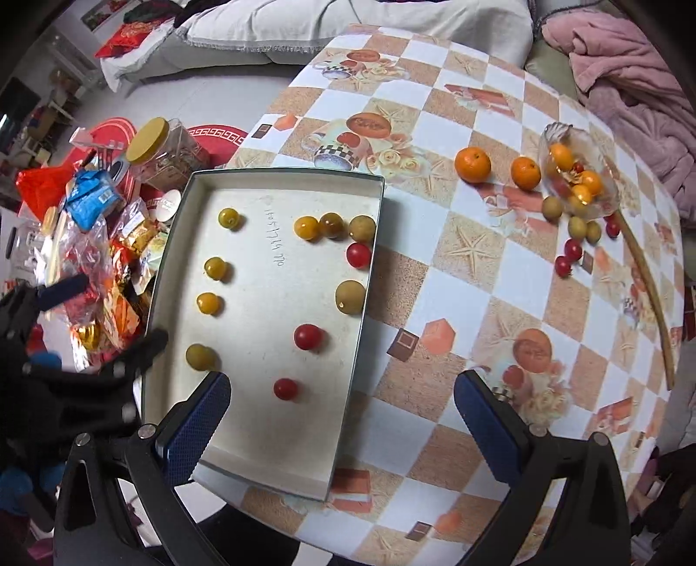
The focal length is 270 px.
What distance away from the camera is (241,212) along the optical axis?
0.860 feet

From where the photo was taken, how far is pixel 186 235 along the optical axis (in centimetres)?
25.5

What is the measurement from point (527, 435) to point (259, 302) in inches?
9.10

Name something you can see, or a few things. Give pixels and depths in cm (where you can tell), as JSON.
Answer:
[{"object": "checkered tablecloth", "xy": [479, 283], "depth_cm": 22.7}, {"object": "long wooden stick", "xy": [650, 288]}, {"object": "shallow white tray", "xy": [244, 440], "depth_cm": 22.7}, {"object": "tipped glass bowl", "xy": [579, 174]}]

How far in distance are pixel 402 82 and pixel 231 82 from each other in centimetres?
138.9

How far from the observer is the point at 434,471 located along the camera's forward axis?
206mm

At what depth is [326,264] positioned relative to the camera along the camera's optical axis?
0.243 meters

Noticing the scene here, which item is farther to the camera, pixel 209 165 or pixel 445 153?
pixel 209 165

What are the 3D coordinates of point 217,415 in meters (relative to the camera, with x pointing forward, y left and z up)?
(0.095, 0.051, -0.049)

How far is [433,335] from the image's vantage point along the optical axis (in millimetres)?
227

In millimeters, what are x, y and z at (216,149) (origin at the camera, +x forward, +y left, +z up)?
(526, 303, 357)

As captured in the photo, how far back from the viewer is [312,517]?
208mm

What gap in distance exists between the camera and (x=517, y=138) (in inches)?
9.56

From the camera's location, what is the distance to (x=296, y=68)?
976 millimetres

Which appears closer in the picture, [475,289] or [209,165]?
[475,289]

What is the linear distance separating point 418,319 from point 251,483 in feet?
0.708

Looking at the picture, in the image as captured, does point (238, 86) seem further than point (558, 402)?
Yes

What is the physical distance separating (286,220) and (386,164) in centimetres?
12.0
